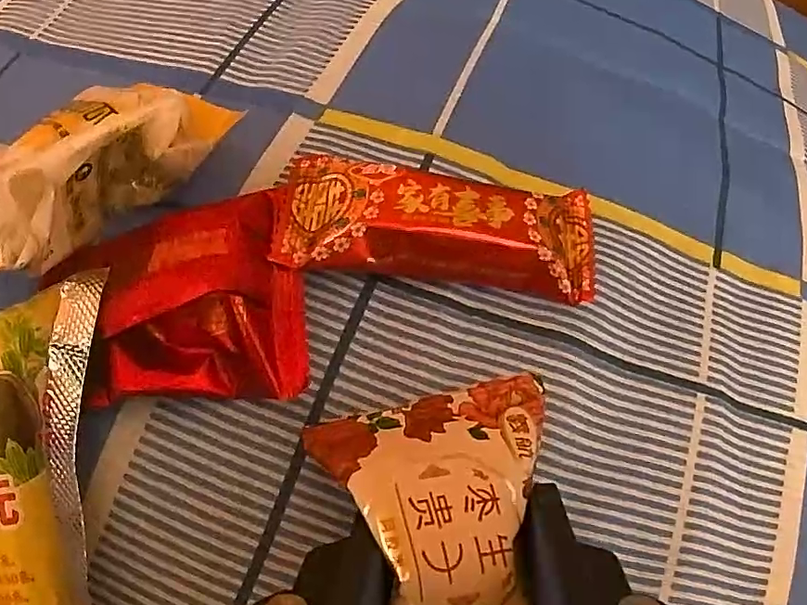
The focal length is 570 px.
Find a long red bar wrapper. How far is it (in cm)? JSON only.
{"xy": [381, 218], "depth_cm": 13.1}
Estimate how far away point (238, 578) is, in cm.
11.0
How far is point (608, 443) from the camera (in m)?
0.138
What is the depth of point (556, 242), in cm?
14.2
